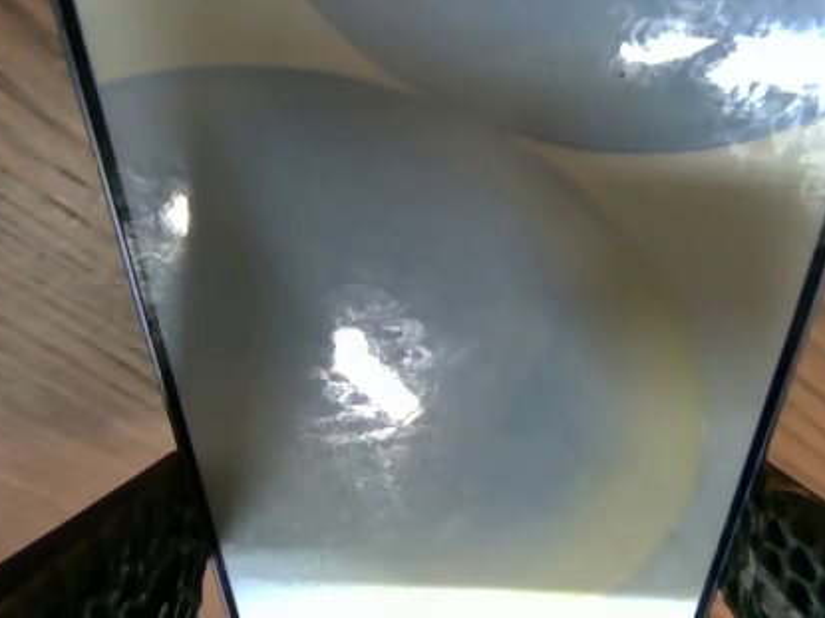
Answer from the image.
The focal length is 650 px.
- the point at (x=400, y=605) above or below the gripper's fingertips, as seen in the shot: Below.
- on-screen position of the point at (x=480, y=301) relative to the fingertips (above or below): Above.
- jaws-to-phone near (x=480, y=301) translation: Right 0.001 m / up 0.038 m / back 0.011 m.
